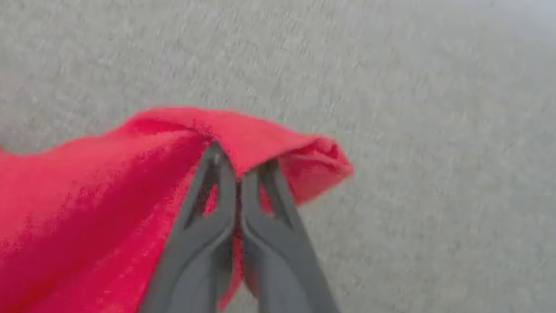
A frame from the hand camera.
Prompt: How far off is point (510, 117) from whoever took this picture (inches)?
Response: Approximately 10.6 inches

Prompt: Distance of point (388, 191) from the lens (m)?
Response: Approximately 0.223 meters

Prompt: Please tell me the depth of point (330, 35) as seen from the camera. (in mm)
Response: Approximately 245 millimeters

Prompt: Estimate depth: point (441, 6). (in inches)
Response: Approximately 11.4 inches

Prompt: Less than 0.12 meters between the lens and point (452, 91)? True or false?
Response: False

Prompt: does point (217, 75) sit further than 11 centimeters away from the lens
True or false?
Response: True

